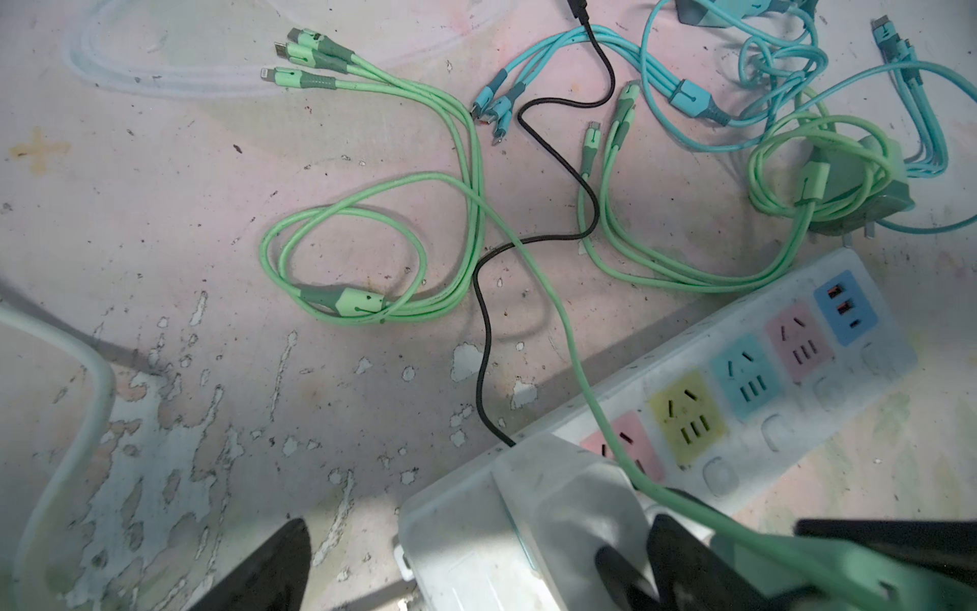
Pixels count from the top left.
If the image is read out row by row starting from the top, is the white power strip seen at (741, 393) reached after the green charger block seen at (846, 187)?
yes

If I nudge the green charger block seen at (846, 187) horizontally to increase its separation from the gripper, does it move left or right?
right

